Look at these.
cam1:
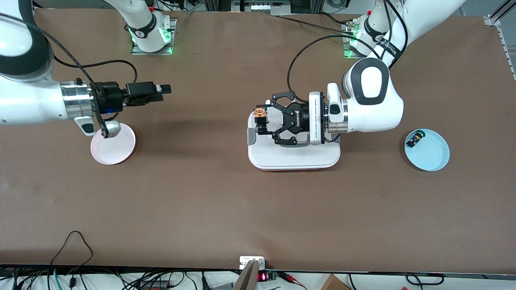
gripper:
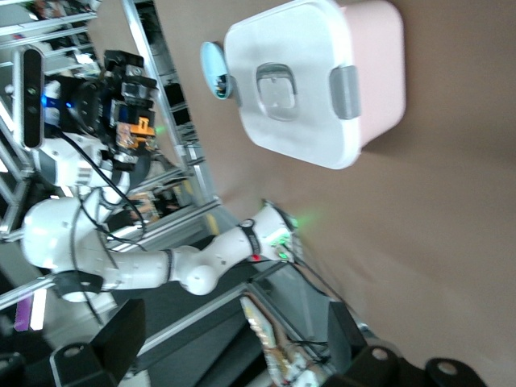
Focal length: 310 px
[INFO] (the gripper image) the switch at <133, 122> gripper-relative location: 6.3 inches left / 5.0 inches up / 11.1 inches forward
